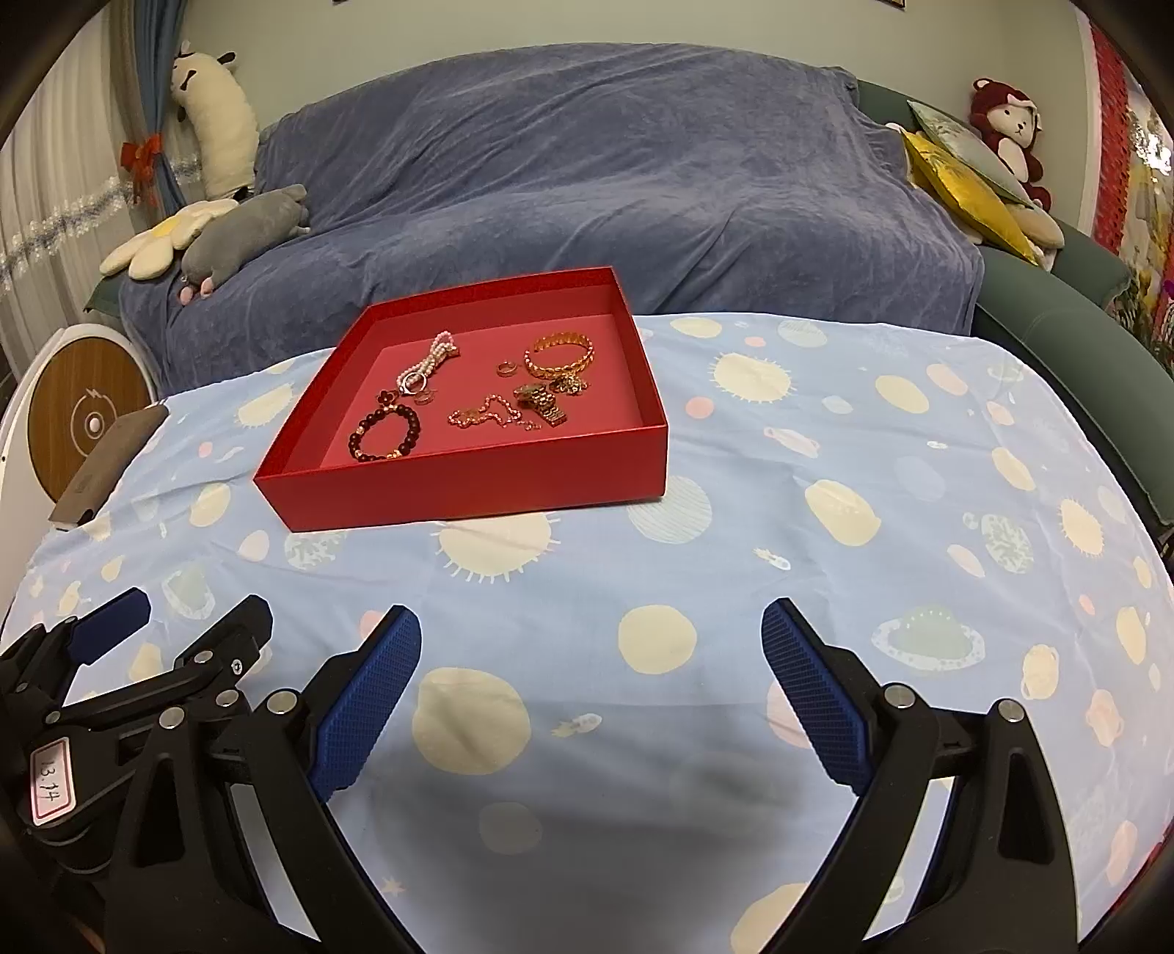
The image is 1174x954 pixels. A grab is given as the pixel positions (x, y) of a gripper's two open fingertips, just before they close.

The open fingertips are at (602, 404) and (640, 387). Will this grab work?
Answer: No

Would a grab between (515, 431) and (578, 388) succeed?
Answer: Yes

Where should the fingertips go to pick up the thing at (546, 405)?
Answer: [[517, 415], [558, 393]]

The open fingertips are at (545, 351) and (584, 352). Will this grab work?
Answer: No

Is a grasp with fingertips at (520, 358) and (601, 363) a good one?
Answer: Yes

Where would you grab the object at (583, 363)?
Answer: [[513, 363], [605, 352]]

